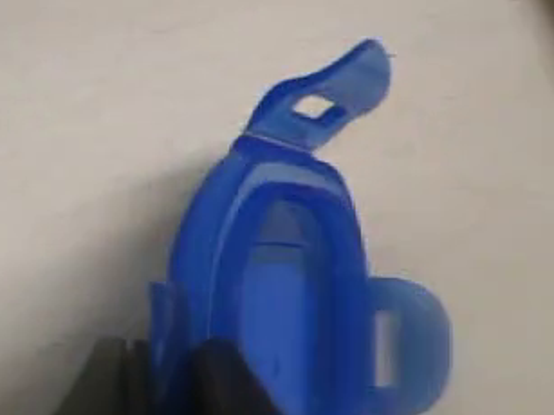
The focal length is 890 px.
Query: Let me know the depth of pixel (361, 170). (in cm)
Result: ~21.7 cm.
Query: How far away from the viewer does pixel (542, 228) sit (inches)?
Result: ~9.2 in.
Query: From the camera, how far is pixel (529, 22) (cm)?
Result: ~24.2 cm.
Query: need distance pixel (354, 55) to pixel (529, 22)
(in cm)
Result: ~5.3 cm.
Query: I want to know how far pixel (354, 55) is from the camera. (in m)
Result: ~0.220 m.
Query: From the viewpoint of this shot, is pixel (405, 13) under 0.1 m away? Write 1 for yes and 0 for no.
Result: 0
